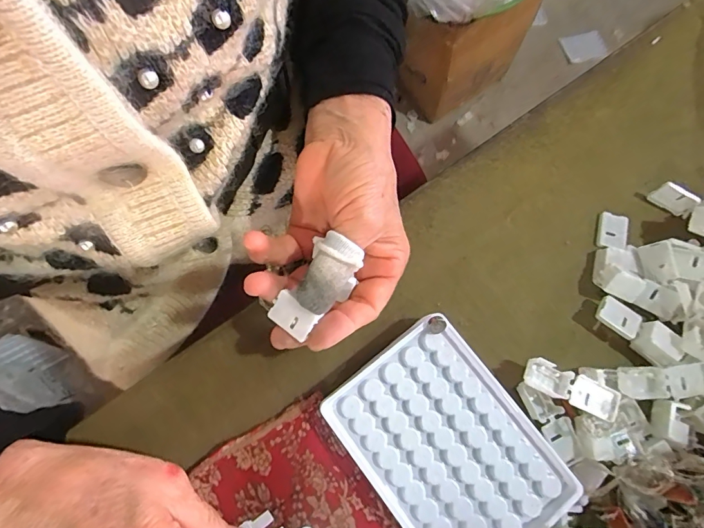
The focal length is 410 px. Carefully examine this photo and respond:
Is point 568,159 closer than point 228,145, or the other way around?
point 228,145

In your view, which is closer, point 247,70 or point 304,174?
point 247,70

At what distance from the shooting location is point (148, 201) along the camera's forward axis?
0.213 meters

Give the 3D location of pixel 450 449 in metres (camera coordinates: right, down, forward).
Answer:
(0.058, 0.109, 0.240)

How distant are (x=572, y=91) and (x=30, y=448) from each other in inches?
16.88

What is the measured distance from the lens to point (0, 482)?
0.191 m

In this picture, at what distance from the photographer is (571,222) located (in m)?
0.310

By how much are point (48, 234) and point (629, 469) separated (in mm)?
350

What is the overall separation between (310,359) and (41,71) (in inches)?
7.94

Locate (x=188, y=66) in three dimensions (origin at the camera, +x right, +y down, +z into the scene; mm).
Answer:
(-70, -85, 176)

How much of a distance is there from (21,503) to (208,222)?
0.512 ft

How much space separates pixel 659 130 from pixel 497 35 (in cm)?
64.2

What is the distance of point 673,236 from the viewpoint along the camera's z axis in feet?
0.974

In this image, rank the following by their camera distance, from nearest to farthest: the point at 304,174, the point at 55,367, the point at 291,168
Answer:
the point at 304,174 → the point at 291,168 → the point at 55,367

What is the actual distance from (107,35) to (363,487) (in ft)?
0.845

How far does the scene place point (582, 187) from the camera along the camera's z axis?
1.050 feet

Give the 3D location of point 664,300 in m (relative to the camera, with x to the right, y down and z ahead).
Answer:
(0.216, 0.025, 0.283)

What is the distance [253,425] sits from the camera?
0.857 feet

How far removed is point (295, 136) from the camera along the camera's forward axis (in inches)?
12.19

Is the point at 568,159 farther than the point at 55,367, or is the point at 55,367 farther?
the point at 55,367

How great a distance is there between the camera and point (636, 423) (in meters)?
0.265

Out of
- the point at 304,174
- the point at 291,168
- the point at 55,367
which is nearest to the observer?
the point at 304,174

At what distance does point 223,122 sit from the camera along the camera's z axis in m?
0.226
